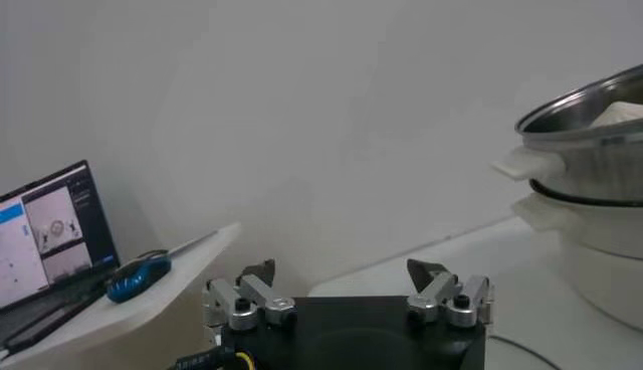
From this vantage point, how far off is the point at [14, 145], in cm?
78.8
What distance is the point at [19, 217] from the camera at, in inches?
27.6
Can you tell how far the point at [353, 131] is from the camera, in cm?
67.4
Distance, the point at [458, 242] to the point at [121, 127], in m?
0.774
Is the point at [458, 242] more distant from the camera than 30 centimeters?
Yes
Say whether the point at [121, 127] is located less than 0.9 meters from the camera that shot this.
Yes
